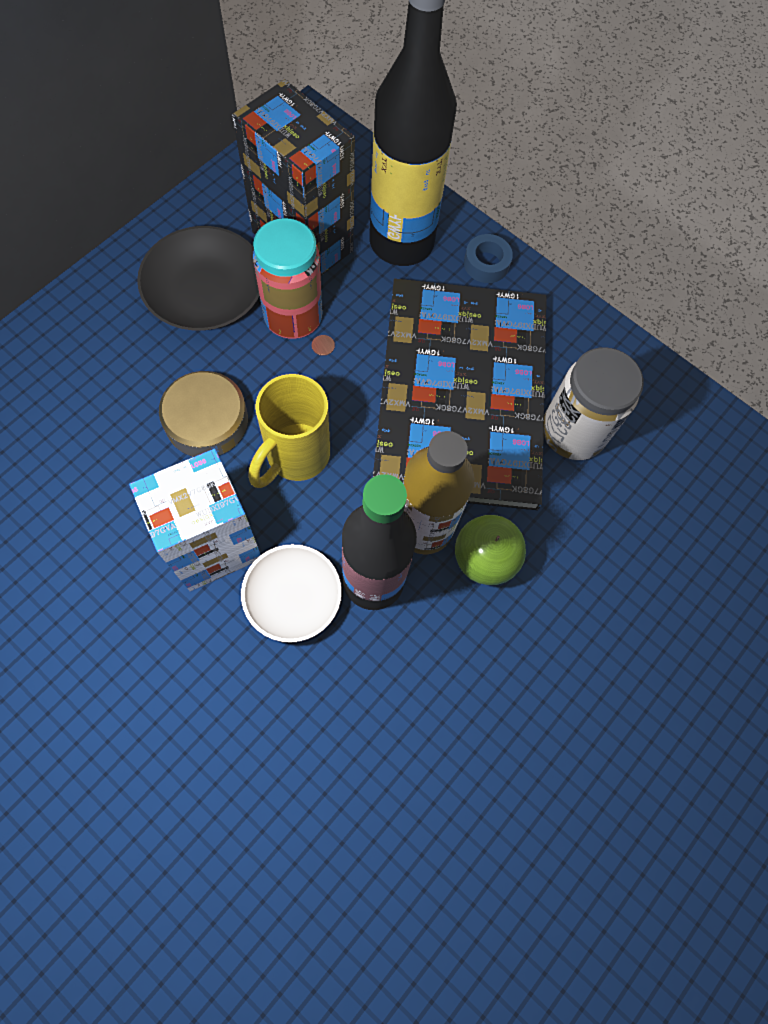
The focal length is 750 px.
How far away from the viewer does the bowl located at [291, 593] sit? -> 71.6 centimetres
If I'm looking through this camera, how far away is the box located at [196, 520]? -> 60.2 centimetres
nearer the camera? the bottle located at [378, 545] or the mug located at [291, 415] -> the bottle
How far from the camera would you say the spot at pixel [143, 35] is? -> 90.9 centimetres
the depth at the spot at pixel [445, 846]? -> 65.1 centimetres
Could you estimate how far the spot at pixel [328, 275] is from the camera? -> 84.6 centimetres
hey which is further back, the spot at pixel [694, 638] or the spot at pixel [427, 960] -> the spot at pixel [694, 638]
Let me know the depth of the spot at pixel [489, 301]. -> 82.3 centimetres
